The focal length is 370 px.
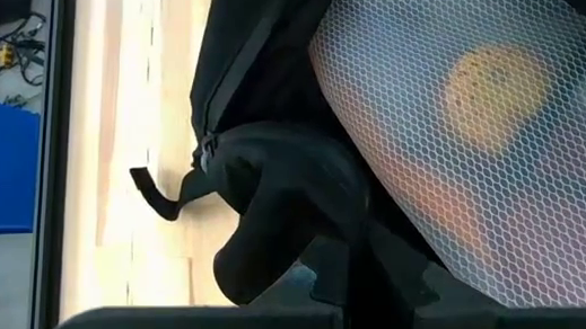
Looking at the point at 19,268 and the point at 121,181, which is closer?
the point at 121,181

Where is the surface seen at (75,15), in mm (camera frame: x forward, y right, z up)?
(471, -268, 185)

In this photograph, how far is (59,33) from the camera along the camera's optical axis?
0.458m

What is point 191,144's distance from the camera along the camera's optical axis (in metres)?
0.362

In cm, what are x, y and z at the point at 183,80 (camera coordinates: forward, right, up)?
(37.7, -10.9, 8.4)

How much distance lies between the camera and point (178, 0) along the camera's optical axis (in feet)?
1.292

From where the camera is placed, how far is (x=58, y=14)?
0.462m

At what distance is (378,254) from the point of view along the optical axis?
0.078 m

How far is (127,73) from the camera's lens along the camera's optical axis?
0.416 meters

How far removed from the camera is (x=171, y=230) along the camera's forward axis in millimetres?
360

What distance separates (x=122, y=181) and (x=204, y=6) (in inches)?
7.93

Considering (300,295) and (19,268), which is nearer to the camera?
(300,295)

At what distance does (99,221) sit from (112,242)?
0.031 m

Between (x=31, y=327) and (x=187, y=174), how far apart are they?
0.251m

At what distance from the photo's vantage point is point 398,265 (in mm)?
71

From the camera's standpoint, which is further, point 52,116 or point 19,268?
point 19,268

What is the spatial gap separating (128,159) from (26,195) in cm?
119.9

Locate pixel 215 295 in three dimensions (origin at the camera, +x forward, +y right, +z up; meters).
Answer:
(0.328, -0.068, -0.117)

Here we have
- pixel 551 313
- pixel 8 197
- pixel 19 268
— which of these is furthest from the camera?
pixel 19 268

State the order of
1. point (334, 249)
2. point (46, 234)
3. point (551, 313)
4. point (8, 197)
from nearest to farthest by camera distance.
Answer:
point (551, 313) → point (334, 249) → point (46, 234) → point (8, 197)

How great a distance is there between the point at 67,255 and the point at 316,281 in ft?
1.464

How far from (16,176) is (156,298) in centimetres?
124.5

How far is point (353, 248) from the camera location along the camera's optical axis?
3.43 inches
